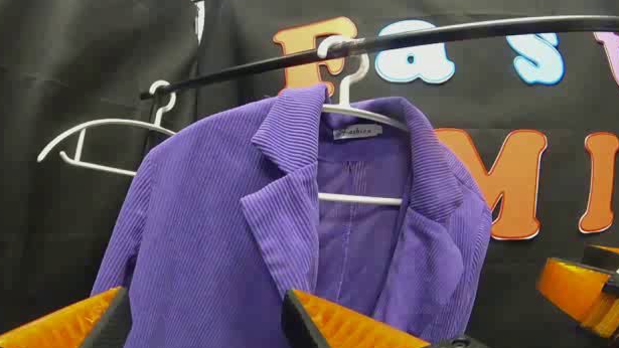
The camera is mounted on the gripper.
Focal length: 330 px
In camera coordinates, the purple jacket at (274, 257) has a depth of 26.5cm.
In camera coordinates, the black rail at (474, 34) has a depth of 28.7cm.
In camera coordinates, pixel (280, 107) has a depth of 29.2cm.
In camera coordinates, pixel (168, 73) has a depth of 95.9cm.
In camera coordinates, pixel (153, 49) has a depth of 87.3cm.
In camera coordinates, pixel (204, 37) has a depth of 111.0cm.
